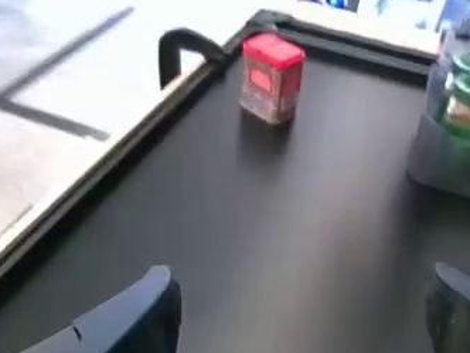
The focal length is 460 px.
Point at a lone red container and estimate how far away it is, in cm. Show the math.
Location: (272, 78)
Edge pixels: (271, 125), (273, 33)
Size in pixels = √((273 − 271)² + (125 − 33)²) = 92 px
True size ≈ 10.8 cm
Depth = focal length × true size ÷ size in pixels = 460 × 10.8 ÷ 92 = 54.0 cm
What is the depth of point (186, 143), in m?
0.540
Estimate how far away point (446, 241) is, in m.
0.456
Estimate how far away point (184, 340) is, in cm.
36.3
